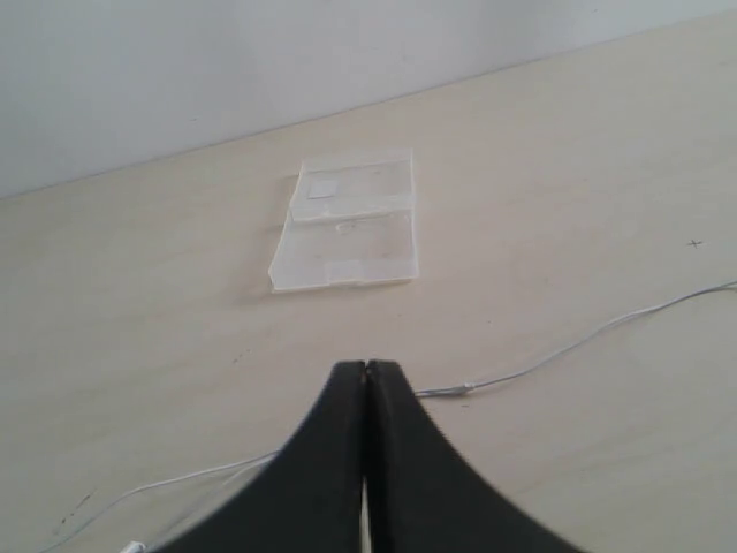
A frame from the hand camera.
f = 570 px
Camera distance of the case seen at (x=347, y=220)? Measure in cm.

approx. 48.7 centimetres

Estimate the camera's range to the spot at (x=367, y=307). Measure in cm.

approx. 39.3 centimetres

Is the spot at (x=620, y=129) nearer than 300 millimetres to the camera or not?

no

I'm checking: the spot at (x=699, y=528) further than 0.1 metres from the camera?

yes

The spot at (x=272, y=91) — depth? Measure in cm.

approx. 64.1 centimetres

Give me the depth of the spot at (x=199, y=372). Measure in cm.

approx. 37.1 centimetres

